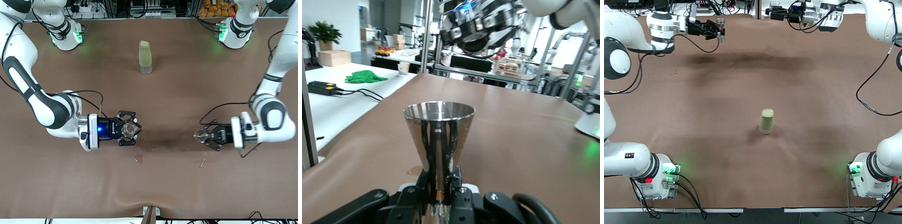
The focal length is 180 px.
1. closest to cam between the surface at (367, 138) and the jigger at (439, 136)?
the jigger at (439, 136)
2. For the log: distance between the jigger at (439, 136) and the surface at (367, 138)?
512 millimetres
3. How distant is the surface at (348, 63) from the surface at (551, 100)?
1614 millimetres
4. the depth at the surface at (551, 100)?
1348 millimetres
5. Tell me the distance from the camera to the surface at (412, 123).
109 millimetres
